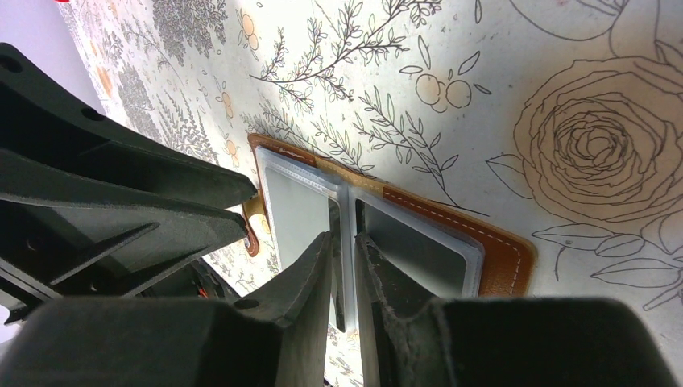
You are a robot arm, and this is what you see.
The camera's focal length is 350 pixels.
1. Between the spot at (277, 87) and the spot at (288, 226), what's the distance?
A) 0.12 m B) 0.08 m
B)
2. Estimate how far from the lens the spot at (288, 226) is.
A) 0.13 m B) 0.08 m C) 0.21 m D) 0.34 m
C)
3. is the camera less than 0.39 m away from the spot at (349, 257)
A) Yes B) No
A)
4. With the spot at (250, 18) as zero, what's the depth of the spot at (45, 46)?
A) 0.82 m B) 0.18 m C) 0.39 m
C)
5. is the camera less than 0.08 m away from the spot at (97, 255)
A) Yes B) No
B)
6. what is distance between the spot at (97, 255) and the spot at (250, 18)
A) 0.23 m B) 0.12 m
B)
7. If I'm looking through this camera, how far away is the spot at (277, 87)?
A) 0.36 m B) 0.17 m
B)
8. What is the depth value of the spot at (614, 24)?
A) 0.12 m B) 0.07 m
B)
